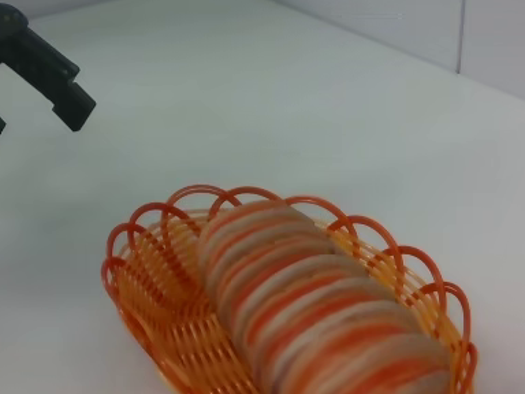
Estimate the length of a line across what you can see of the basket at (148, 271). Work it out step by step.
Physical size ≈ 13.4 cm
Opposite edges: (125, 323), (469, 340)
Size in the image = √((469 − 125)² + (340 − 323)²) = 344 px
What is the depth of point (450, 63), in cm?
64.7
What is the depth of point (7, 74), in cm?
75.1
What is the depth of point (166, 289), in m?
0.400
